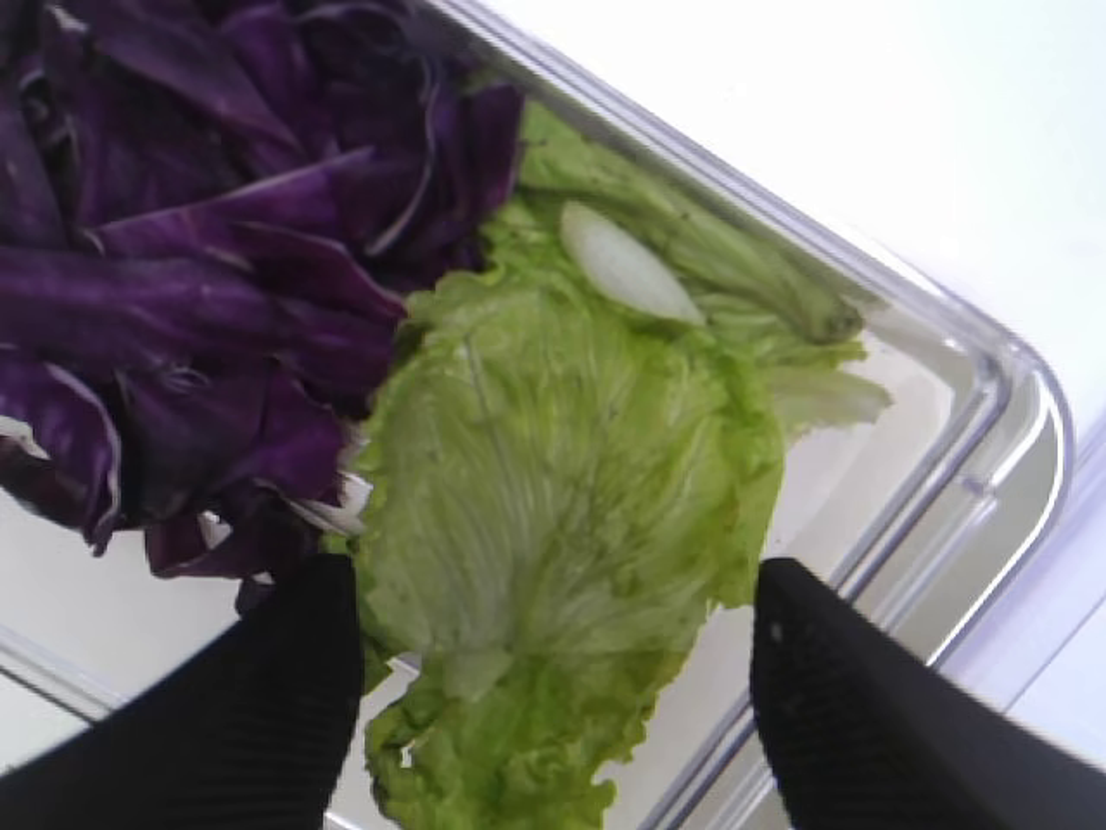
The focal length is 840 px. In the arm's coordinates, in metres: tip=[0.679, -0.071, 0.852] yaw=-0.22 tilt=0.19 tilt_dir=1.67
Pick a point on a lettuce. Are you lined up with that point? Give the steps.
Lettuce: pixel (562, 521)
Spot straight below the gripper: (566, 530)
Error right in the picture: about 0.000 m
Error up in the picture: about 0.002 m
Picture right, in the arm's axes = (cos(yaw), sin(yaw)) = (cos(-0.22), sin(-0.22)) = (0.976, -0.218)
Picture up, in the arm's axes = (-sin(yaw), cos(yaw)) = (0.218, 0.976)
Move = error right * picture right + error up * picture up = 0.000 * (0.976, -0.218) + 0.002 * (0.218, 0.976) = (0.000, 0.002) m
New position = tip + move = (0.679, -0.071) + (0.000, 0.002) = (0.679, -0.069) m
Length of the move = sqrt(0.000^2 + 0.002^2) = 0.002 m
Lined up (within 0.02 m)? 0.002 < 0.02, so yes
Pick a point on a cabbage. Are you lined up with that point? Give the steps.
Cabbage: pixel (192, 260)
Spot straight below the gripper: (566, 530)
Error right in the picture: about -0.066 m
Error up in the picture: about 0.048 m
Picture right, in the arm's axes = (cos(yaw), sin(yaw)) = (cos(-0.22), sin(-0.22)) = (0.976, -0.218)
Picture up, in the arm's axes = (-sin(yaw), cos(yaw)) = (0.218, 0.976)
Move = error right * picture right + error up * picture up = -0.066 * (0.976, -0.218) + 0.048 * (0.218, 0.976) = (-0.054, 0.061) m
New position = tip + move = (0.679, -0.071) + (-0.054, 0.061) = (0.625, -0.010) m
Length of the move = sqrt((-0.054)^2 + 0.061^2) = 0.081 m
Lined up (within 0.02 m)? 0.081 >= 0.02, so no
